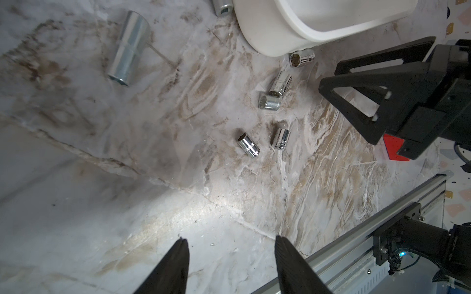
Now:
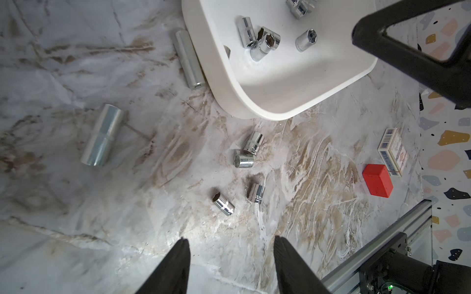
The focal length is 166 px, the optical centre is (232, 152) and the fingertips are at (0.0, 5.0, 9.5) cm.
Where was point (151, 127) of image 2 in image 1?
[177, 53]
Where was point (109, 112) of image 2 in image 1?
[135, 20]
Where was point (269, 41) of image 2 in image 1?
out of view
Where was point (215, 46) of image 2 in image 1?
out of view
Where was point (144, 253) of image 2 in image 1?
[171, 187]
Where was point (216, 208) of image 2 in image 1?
[240, 151]
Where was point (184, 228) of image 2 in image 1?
[209, 166]
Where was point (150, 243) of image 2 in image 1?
[177, 177]
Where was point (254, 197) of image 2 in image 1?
[280, 142]
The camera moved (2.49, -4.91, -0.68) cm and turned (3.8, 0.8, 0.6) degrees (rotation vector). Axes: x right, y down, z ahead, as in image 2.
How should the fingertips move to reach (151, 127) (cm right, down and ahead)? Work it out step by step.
Same point in image 1: (177, 53)
Lens distortion: small
With the camera's turn undone = (177, 53) rotated by (-3.8, -0.8, -0.6) degrees = (176, 68)
Disparity in y = 68 - 127 = -59 px
Pixels from centre = 68 - 152 = -84 px
Depth = (focal length * move down - pixels from centre * move ahead) / disparity = (166 * (-4.91) - (-84) * (-0.68)) / (-59) = (-815.06 - 57.12) / (-59) = -872.18 / (-59) = 14.8 cm
Right of the camera = (x - centre x) * depth / focal length = (151 - 232) * 14.8 / 166 = -7.2 cm
Down from the camera = (y - centre y) * depth / focal length = (127 - 152) * 14.8 / 166 = -2.2 cm
Offset = (right, down, depth) - fingertips = (-7.2, -2.2, 14.8) - (0.0, 5.0, 9.5) = (-7.2, -7.2, 5.3) cm
Between the fingers? no
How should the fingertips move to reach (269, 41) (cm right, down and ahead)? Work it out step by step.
Same point in image 1: out of view, so can't triangulate
Depth by eye: about 18.7 cm
Right of the camera: about 4.2 cm
Down from the camera: about -11.9 cm
Offset = (right, down, depth) - fingertips = (4.2, -11.9, 18.7) - (0.0, 5.0, 9.5) = (4.2, -16.9, 9.2) cm
Between the fingers? no
